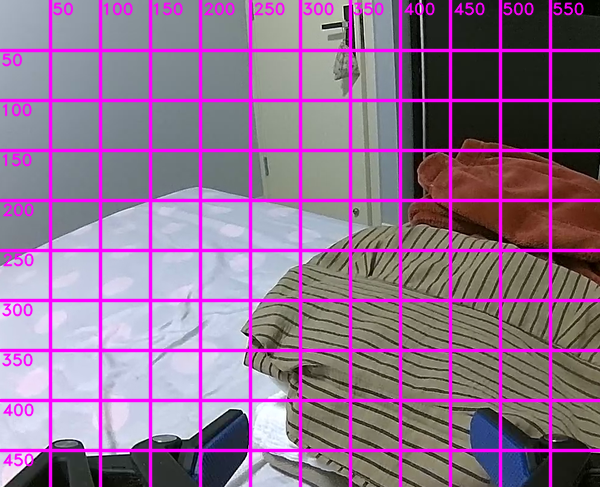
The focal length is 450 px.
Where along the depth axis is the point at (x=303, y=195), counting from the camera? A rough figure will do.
222 cm.

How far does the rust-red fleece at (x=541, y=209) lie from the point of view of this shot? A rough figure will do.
41 cm.

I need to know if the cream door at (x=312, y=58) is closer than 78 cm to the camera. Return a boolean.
False

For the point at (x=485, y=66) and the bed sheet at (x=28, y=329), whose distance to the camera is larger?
The point at (x=485, y=66).

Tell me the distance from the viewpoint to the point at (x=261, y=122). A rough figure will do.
228 cm.

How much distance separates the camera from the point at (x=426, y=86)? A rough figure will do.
154 cm.

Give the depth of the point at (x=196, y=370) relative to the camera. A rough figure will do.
52 cm.

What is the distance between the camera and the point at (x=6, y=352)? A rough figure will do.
63 cm.

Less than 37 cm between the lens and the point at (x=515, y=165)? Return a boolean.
False

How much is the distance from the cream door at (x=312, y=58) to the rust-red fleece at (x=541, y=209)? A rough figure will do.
168 cm.

